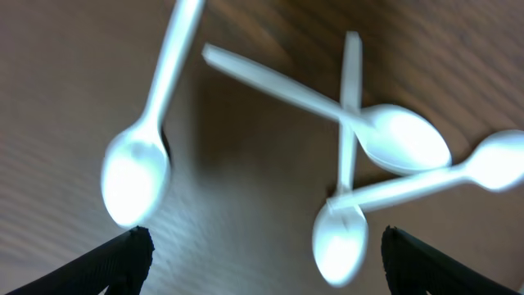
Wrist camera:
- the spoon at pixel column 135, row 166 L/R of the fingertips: Left.
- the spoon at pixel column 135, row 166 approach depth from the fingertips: 0.067 m.
